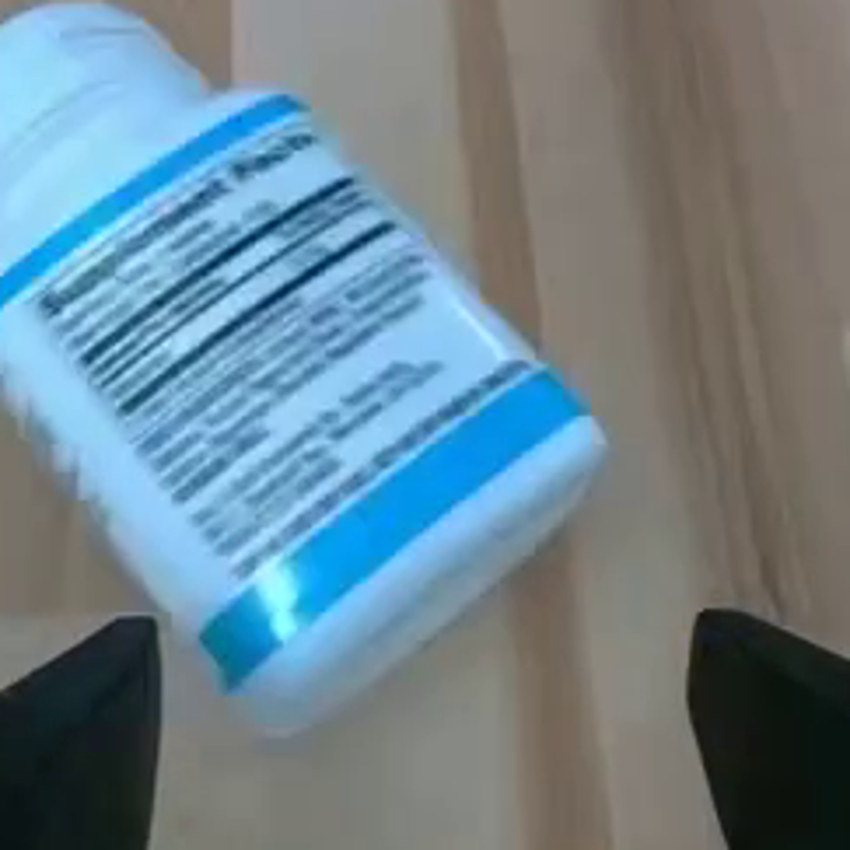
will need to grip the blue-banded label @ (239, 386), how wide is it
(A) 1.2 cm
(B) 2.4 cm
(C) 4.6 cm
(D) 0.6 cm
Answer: C
